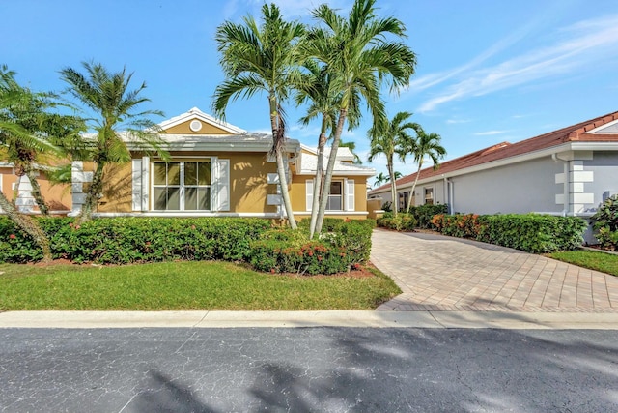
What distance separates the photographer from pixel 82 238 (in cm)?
754

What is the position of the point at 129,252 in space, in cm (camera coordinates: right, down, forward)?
(-469, 121, 760)

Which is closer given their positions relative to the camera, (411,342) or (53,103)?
(411,342)

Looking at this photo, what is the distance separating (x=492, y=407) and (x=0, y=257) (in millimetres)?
11011

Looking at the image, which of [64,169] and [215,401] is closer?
[215,401]

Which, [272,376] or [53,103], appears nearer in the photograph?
[272,376]

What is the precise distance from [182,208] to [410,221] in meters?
13.4

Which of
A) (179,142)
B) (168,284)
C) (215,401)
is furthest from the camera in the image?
(179,142)

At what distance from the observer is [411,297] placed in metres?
5.38

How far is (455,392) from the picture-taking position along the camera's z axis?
268 cm

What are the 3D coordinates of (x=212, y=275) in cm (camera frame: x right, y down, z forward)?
(-208, 148, 628)

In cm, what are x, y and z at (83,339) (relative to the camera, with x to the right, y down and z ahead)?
(-294, 172, 378)

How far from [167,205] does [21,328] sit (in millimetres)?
5912

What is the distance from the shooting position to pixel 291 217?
8.23 meters

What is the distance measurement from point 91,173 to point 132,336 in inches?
309

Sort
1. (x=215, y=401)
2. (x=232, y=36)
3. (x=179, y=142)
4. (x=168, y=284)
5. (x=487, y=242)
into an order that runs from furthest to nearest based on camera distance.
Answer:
(x=487, y=242) > (x=179, y=142) > (x=232, y=36) > (x=168, y=284) > (x=215, y=401)

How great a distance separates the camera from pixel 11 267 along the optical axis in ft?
23.8

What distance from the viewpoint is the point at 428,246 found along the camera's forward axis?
441 inches

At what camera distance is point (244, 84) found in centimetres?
777

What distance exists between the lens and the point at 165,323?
4.27m

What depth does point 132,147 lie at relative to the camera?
8984 millimetres

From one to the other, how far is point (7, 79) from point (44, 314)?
270 inches

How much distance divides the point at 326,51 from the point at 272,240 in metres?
4.85
